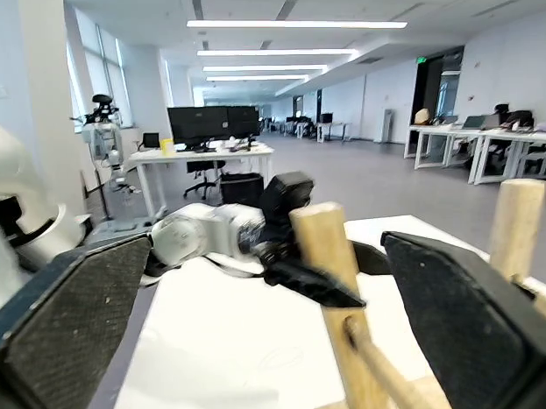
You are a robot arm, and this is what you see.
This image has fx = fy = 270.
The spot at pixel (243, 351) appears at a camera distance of 15.2 in.
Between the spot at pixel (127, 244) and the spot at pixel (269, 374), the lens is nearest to the spot at pixel (127, 244).
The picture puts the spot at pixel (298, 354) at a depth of 14.9 in.
